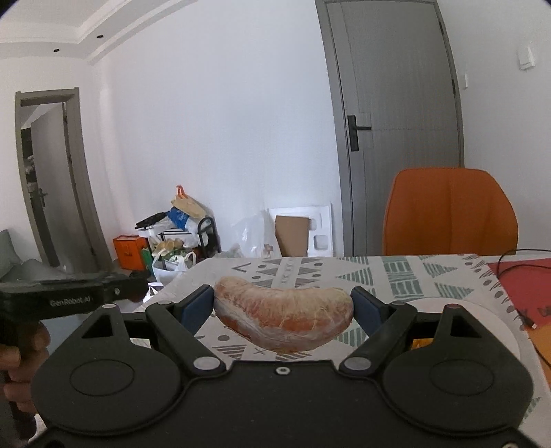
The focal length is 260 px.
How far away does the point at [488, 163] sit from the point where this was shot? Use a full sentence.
The estimated depth of the point at [488, 163] from the camera is 1.06m.

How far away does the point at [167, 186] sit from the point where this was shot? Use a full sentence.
The estimated depth of the point at [167, 186] from the camera is 2.08m.

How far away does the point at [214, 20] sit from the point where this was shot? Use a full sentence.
The estimated depth of the point at [214, 20] from the camera is 1.48m.

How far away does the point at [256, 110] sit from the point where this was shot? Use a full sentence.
The estimated depth of the point at [256, 110] from the camera is 1.68m.

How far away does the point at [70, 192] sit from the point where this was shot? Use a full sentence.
The estimated depth of the point at [70, 192] from the camera is 2.07m.

